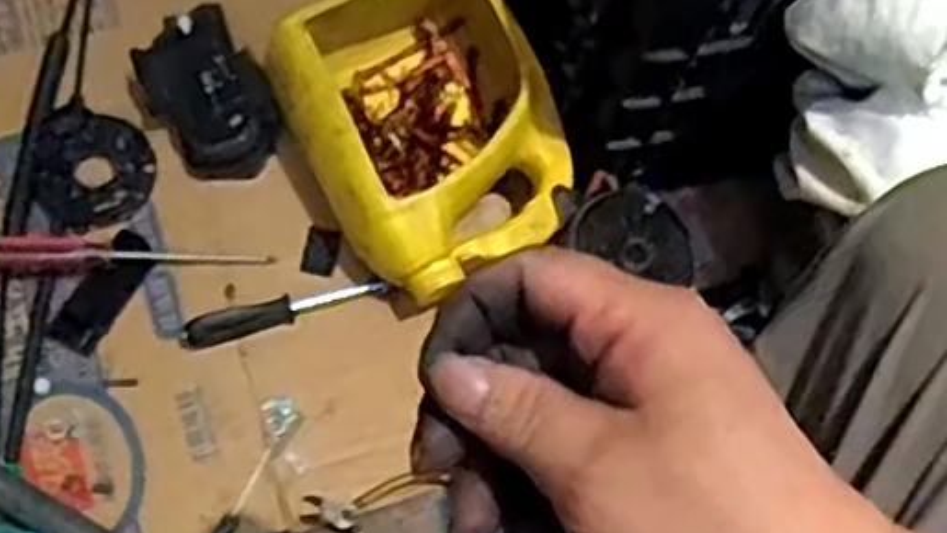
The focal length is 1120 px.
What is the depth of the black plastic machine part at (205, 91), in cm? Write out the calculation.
Opposite edges: (163, 23), (261, 170)
Physical size: about 13.5 cm
Size in pixels = sqrt((261 - 163)^2 + (170 - 23)^2) = 177 px
Distance from the camera = focal length * physical size / size in pixels = 1120 * 13.5 / 177 = 85.4 cm
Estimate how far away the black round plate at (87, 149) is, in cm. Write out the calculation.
Opposite edges: (82, 104), (82, 232)
Physical size: about 9.9 cm
Size in pixels = 232 - 104 = 128 px
Distance from the camera = focal length * physical size / size in pixels = 1120 * 9.9 / 128 = 86.6 cm
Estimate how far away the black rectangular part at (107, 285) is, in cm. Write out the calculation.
Opposite edges: (142, 236), (63, 347)
Physical size: about 10.1 cm
Size in pixels = sqrt((142 - 63)^2 + (347 - 236)^2) = 136 px
Distance from the camera = focal length * physical size / size in pixels = 1120 * 10.1 / 136 = 83.2 cm
